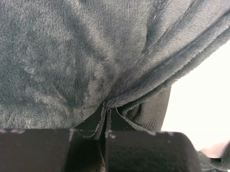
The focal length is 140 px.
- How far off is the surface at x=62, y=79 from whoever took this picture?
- I'd say 0.115m.
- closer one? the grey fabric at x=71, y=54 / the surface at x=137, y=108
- It looks like the grey fabric at x=71, y=54 is nearer.
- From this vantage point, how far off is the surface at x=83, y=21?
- Looks like 0.101m.
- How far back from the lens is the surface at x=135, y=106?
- Maybe 0.138m.
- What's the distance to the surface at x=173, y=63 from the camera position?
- The depth is 0.121m.
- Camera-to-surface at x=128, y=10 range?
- About 0.106m from the camera.
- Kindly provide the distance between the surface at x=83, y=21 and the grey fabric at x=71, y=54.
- Somewhere around 0.026m.
